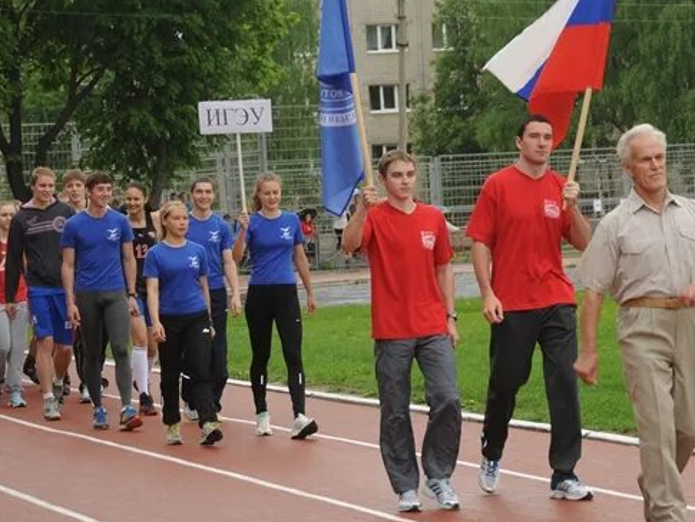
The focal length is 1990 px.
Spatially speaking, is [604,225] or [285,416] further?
[285,416]

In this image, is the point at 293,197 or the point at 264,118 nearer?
the point at 264,118

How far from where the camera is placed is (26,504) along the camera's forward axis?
11851 mm

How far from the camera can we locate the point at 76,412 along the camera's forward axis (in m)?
17.3

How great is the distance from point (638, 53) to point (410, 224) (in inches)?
2109

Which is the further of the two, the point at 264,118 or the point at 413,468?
the point at 264,118

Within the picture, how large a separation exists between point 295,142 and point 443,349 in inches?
1453

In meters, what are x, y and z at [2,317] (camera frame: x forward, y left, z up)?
(18.20, 3.15, -0.52)

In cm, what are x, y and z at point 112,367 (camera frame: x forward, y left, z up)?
(2145, 253, -115)

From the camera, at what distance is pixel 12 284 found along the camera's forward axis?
17401mm

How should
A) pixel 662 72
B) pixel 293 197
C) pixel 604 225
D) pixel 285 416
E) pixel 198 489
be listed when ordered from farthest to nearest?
pixel 662 72 → pixel 293 197 → pixel 285 416 → pixel 198 489 → pixel 604 225

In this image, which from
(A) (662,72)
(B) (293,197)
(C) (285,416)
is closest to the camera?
(C) (285,416)

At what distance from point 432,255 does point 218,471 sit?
8.77 ft

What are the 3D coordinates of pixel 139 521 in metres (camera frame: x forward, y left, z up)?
(10.96, 1.14, -1.43)

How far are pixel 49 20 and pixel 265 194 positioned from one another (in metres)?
33.4

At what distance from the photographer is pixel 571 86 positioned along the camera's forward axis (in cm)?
1202

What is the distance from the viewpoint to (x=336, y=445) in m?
14.2

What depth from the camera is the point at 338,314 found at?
94.5 ft

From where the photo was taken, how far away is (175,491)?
1215 centimetres

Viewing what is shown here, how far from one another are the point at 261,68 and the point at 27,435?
3613cm

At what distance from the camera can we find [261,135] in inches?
1829

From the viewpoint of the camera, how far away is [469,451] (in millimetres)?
13619

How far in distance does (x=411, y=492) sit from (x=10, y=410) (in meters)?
7.60
